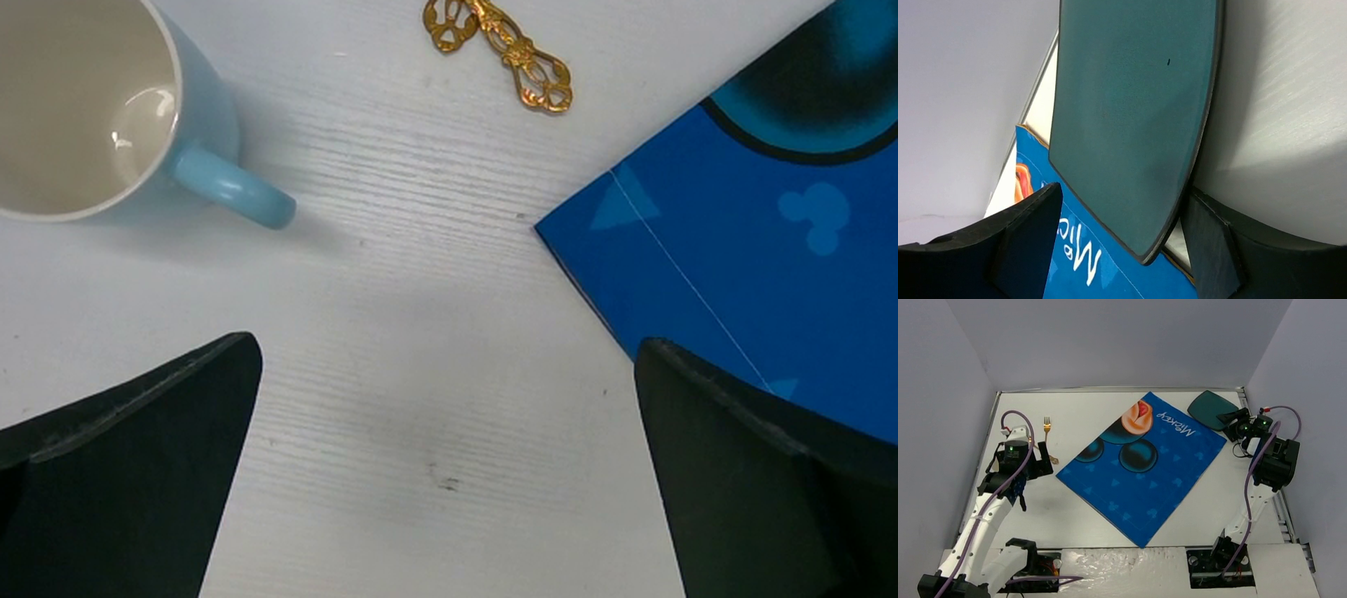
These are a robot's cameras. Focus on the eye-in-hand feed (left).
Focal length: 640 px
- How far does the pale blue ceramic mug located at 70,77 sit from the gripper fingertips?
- Around 0.194 m, I'd say.
